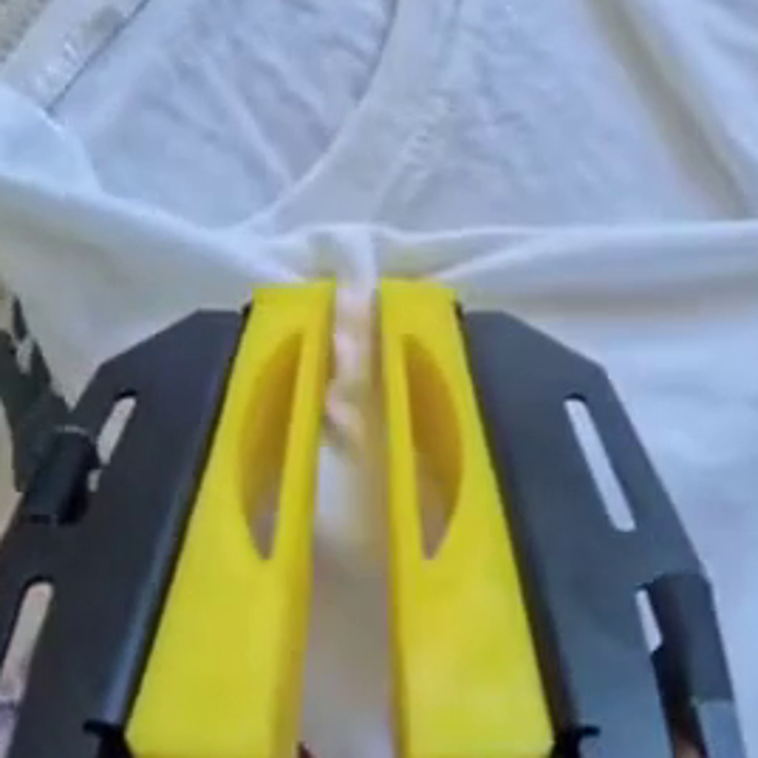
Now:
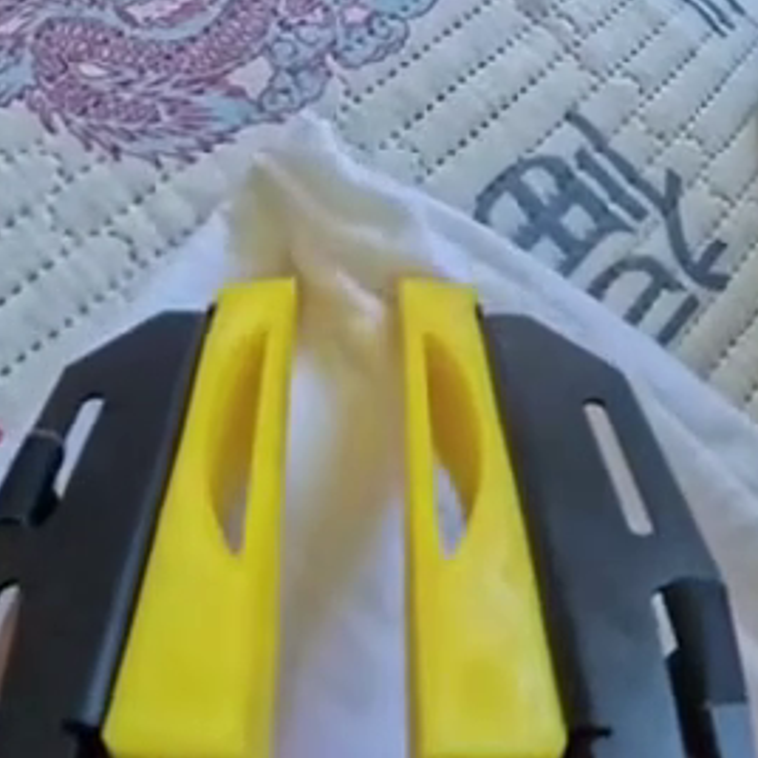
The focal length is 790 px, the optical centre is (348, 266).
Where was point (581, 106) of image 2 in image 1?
out of view
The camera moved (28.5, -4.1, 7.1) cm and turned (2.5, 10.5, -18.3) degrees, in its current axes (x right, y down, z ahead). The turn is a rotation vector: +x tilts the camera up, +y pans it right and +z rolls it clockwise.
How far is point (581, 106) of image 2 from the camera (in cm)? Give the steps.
Same point in image 1: out of view, so can't triangulate
Depth ≈ 24.9 cm
